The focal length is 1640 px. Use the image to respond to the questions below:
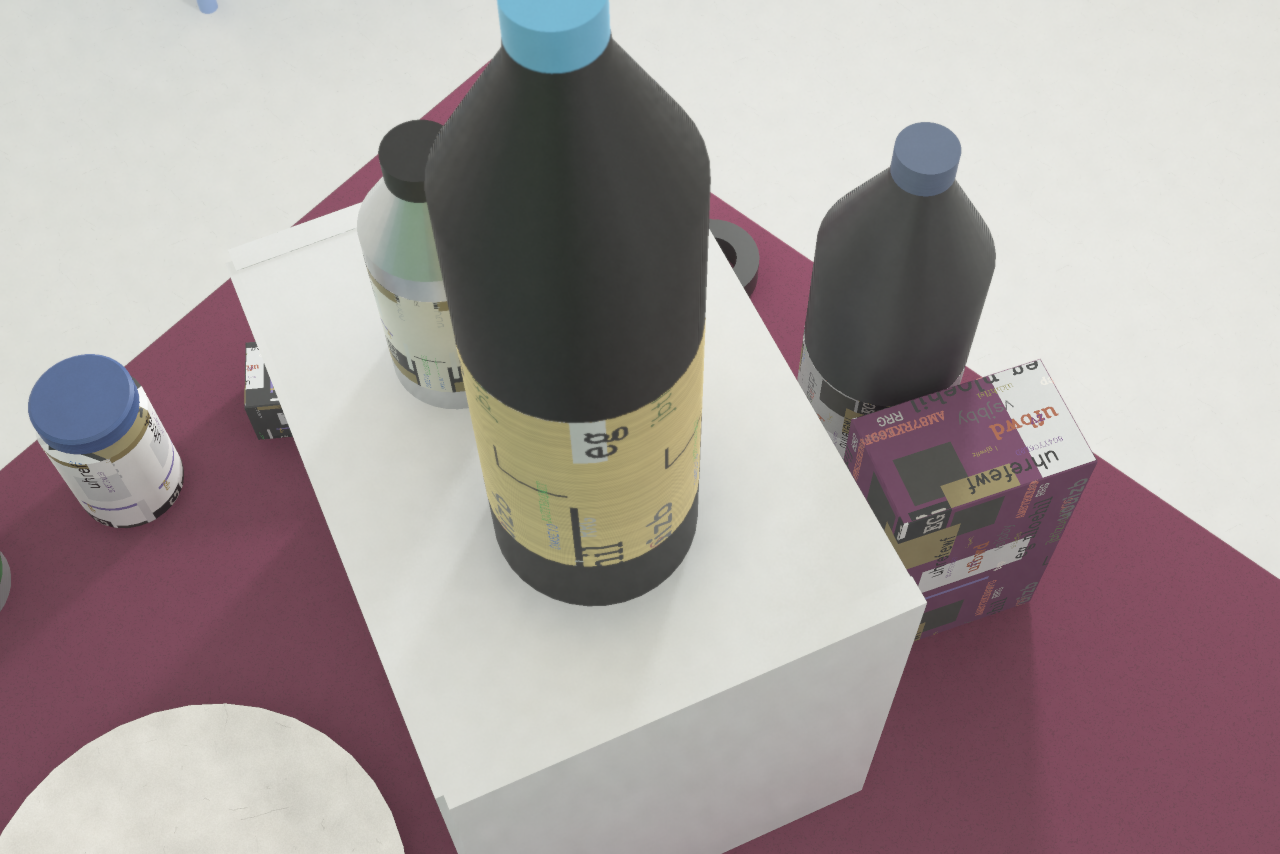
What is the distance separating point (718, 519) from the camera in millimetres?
705

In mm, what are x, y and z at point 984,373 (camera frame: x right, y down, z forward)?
(446, -69, 2128)

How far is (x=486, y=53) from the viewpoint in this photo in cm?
240.7

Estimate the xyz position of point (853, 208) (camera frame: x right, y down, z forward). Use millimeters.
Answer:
(102, -104, 784)

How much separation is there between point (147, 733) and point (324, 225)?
32.0cm

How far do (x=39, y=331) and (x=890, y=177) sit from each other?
1692 mm

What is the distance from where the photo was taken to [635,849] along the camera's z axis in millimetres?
812

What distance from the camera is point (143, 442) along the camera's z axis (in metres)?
0.94

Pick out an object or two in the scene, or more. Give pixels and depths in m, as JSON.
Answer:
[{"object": "jar", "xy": [106, 440], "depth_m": 0.911}]

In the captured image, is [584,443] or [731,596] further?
[731,596]

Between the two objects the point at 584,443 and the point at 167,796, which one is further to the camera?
the point at 167,796

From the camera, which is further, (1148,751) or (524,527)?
(1148,751)

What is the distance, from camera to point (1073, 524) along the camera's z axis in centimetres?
99.0

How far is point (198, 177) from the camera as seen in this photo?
2.30 metres

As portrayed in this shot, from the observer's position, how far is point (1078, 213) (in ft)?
7.39

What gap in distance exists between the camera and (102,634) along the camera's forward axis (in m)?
0.96

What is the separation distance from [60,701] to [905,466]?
501 mm

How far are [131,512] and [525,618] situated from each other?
38.8 cm
